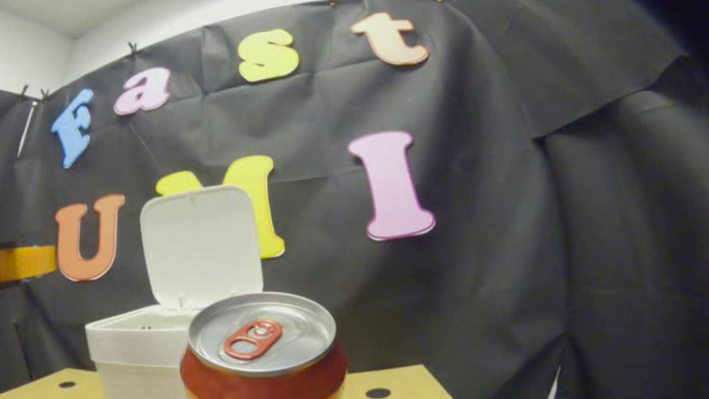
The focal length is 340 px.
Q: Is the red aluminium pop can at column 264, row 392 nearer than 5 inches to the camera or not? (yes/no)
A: yes
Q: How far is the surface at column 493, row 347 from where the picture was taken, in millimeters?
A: 704 millimeters
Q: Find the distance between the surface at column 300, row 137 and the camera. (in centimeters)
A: 86.7 centimeters
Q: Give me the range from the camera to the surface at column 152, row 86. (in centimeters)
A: 93.1 centimeters
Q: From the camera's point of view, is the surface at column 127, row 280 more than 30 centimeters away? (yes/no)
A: yes
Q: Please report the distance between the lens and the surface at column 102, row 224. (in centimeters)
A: 79.2 centimeters
